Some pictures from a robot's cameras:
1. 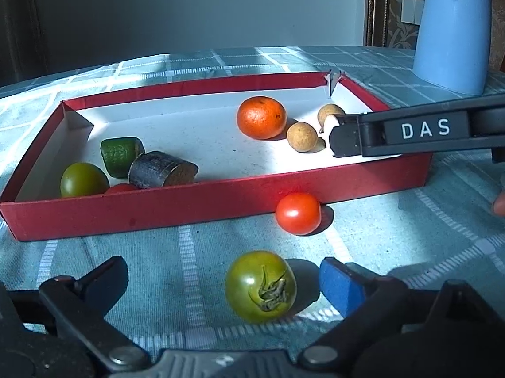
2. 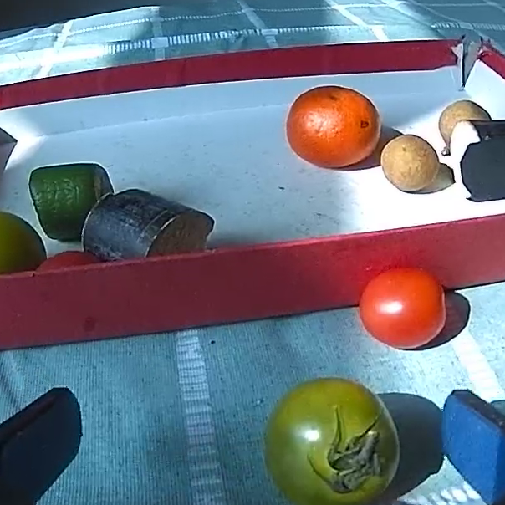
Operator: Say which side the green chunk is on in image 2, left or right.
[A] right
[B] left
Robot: B
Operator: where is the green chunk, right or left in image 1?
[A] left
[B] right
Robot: A
